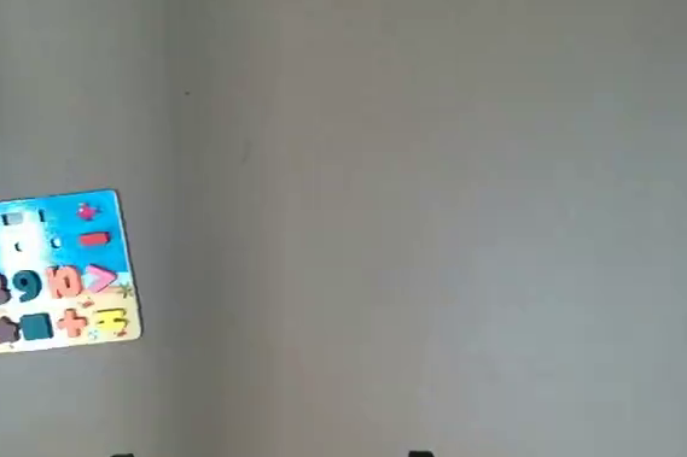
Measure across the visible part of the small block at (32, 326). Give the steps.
Actual span ≈ 3.8 cm
Edge pixels: (21, 328), (51, 325)
Span in the image = √((51 − 21)² + (328 − 325)²) = 30 px
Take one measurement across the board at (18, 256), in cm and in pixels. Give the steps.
Actual span ≈ 17.9 cm
Edge pixels: (12, 201), (28, 349)
Span in the image = √((28 − 12)² + (349 − 201)²) = 149 px
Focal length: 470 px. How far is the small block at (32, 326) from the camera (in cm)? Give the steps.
Depth = focal length × actual span / span in the image = 470 × 3.8 / 30 = 59.5 cm
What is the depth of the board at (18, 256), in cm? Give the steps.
Depth = focal length × actual span / span in the image = 470 × 17.9 / 149 = 56.5 cm
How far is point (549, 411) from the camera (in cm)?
57.7
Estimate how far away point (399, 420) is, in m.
0.583
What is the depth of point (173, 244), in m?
0.545
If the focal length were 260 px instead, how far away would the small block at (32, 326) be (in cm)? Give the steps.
Depth = focal length × actual span / span in the image = 260 × 3.8 / 30 = 32.9 cm
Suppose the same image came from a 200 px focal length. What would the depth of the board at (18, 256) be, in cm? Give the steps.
Depth = focal length × actual span / span in the image = 200 × 17.9 / 149 = 24.0 cm
